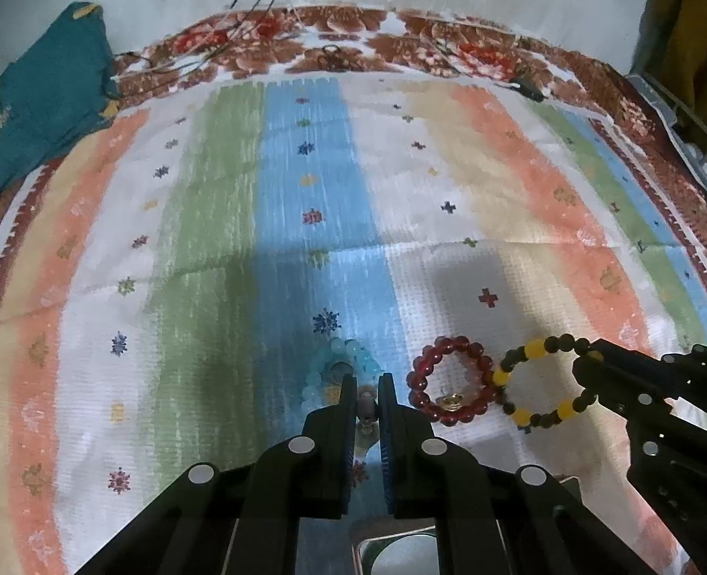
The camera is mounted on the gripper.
- For the log: distance between the striped cloth seen at (308,196) and the surface at (411,57)? Answer in inches. Use a full sentence.
- A string stretched from the striped cloth seen at (308,196) to the surface at (411,57) would measure 19.0 inches.
- At what distance from the camera does the shiny metal tray seen at (397,563) appear? Answer in inches. Use a full sentence.
- From the look of it, the shiny metal tray seen at (397,563) is 6.1 inches from the camera.
- What's the depth to the black plug seen at (528,89)? Answer in inches. Use a full sentence.
- Measured from the camera, the black plug seen at (528,89) is 21.6 inches away.
- Work out which of the striped cloth seen at (308,196) and the surface at (202,266) is closer to the camera. Use a full sentence.
- Looking at the striped cloth seen at (308,196) and the surface at (202,266), what sits nearer the lens is the surface at (202,266).
